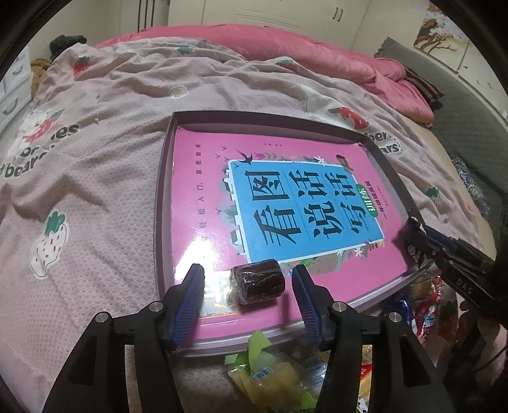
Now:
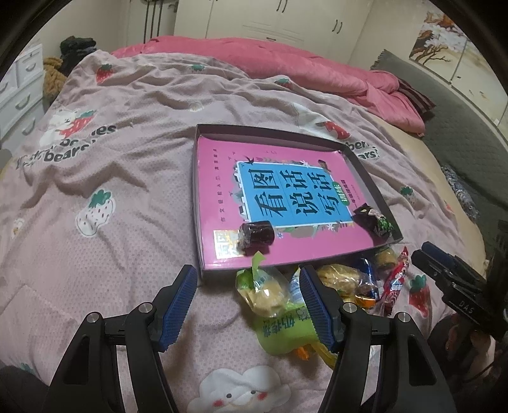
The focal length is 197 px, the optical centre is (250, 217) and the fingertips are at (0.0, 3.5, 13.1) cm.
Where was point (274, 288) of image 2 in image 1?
[284, 379]
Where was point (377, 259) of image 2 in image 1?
[413, 290]
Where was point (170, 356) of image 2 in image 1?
out of view
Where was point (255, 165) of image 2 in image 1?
[254, 165]
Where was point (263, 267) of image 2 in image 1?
[267, 348]
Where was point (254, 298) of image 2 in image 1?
[252, 394]
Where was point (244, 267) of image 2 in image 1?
[237, 349]
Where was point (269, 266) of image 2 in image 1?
[277, 343]
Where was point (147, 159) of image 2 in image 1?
[106, 166]
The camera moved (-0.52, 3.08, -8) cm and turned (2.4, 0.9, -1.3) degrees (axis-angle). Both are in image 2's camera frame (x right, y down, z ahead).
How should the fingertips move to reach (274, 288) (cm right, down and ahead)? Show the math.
In image 1: (284, 379)
Lens distortion: too large to triangulate
Estimated depth ~ 15.2 cm
Right of the camera ~ 2.0 cm
Down from the camera ~ 5.8 cm
From the fingertips = (right, down, depth) - fingertips = (2.0, 5.8, 15.2) - (0.0, 3.5, 13.1) = (2.0, 2.3, 2.1) cm
If I closed now, would that point be between the fingertips? no
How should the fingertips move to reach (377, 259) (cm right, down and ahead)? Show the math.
In image 1: (413, 290)
Lens distortion: too large to triangulate
Estimated depth ~ 22.3 cm
Right of the camera ~ 17.5 cm
Down from the camera ~ 5.7 cm
From the fingertips = (right, down, depth) - fingertips = (17.5, 5.7, 22.3) - (0.0, 3.5, 13.1) = (17.5, 2.2, 9.2) cm
If I closed now, would that point be between the fingertips? no
